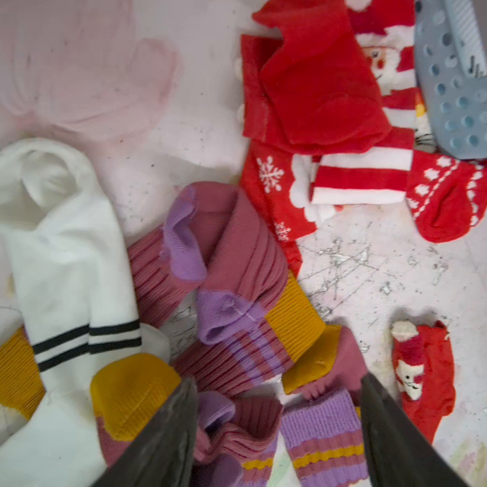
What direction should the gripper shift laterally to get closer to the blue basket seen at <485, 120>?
right
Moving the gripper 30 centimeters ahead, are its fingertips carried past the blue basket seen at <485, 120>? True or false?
True
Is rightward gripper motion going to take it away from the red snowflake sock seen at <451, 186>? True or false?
False
